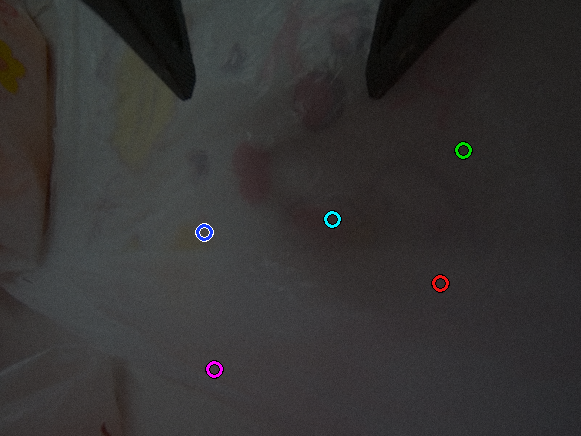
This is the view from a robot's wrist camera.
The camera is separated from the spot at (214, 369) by 12.3 cm.
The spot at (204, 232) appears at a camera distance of 13.1 cm.
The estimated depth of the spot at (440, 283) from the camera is 8.6 cm.
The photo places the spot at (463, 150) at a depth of 8.5 cm.
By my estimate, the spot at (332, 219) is 10.3 cm from the camera.
